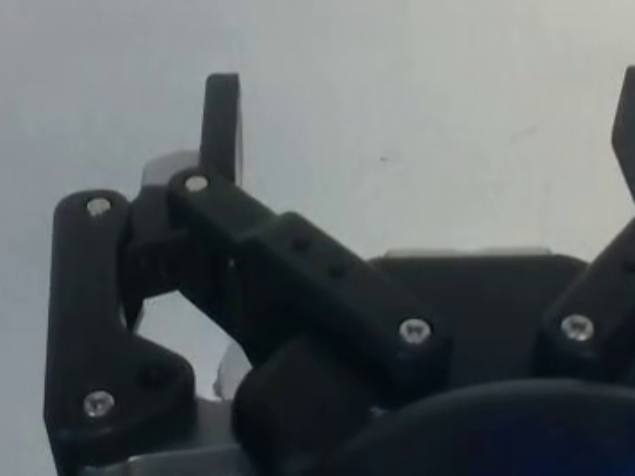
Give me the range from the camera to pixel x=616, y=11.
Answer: Approx. 53.8 cm
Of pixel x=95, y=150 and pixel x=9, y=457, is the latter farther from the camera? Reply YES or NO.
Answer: YES
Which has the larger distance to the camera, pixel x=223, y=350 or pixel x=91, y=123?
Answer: Pixel x=223, y=350
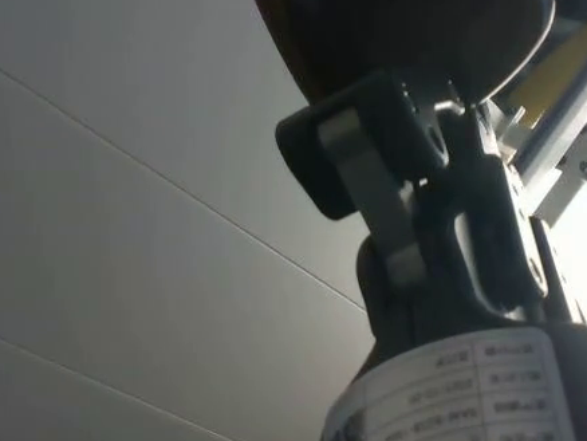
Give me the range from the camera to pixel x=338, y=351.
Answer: Approx. 189.6 cm
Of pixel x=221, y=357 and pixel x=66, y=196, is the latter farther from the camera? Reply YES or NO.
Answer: NO
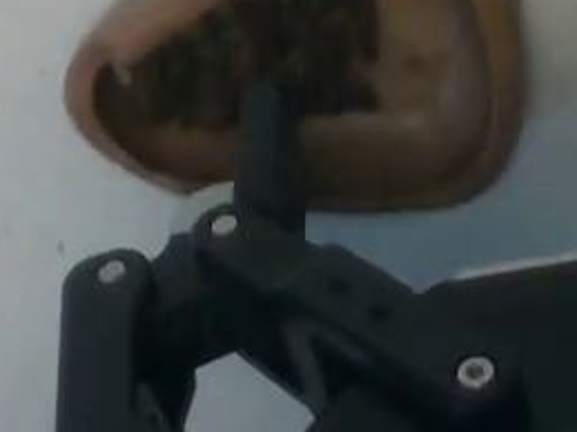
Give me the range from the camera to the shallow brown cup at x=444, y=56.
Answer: Approx. 29.2 cm
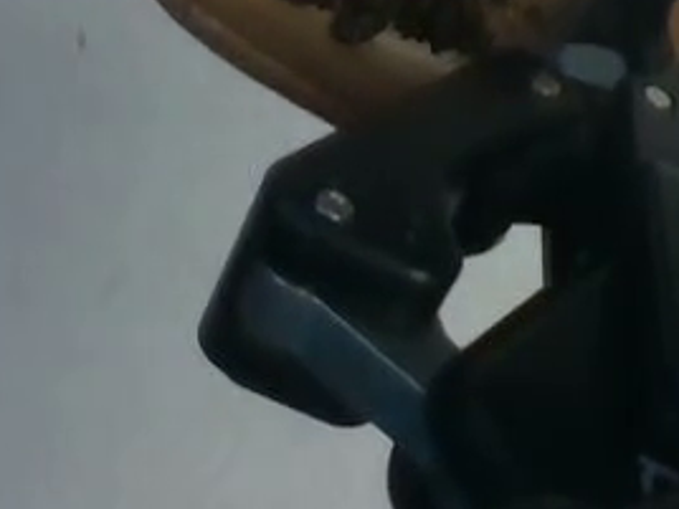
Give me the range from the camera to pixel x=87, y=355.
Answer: Approx. 52.6 cm
